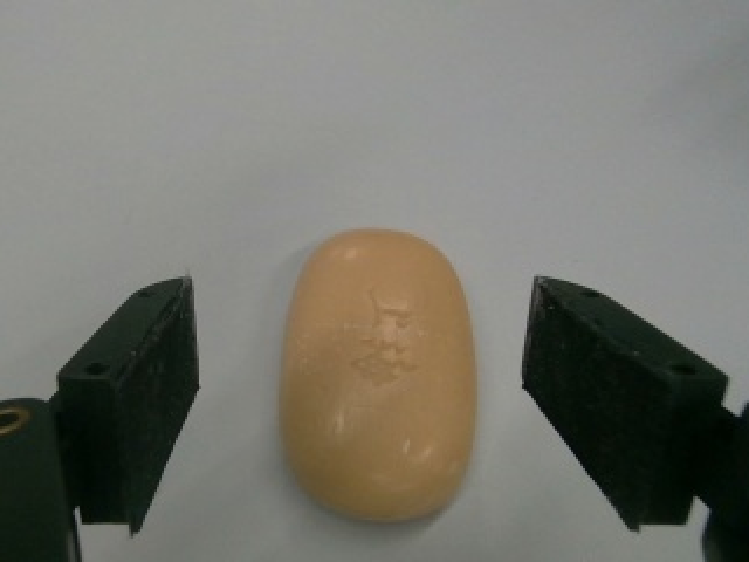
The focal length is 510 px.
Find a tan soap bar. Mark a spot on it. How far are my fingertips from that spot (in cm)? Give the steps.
Where the fingertips would meet: pixel (350, 315), depth ≈ 11.4 cm
Tan soap bar: pixel (378, 389), depth ≈ 13.9 cm
Forward = object depth - fingertip depth = 13.9 - 11.4 = 2.5 cm
Right of the fingertips ≈ 1.0 cm
Down from the fingertips ≈ 2.2 cm
Straight-line distance = sqrt(forward^2 + right^2 + down^2) = sqrt(2.5^2 + 1.0^2 + 2.2^2) = 3.5 cm
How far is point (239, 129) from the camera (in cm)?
22.6
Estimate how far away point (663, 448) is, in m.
0.067
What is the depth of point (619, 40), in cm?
26.5
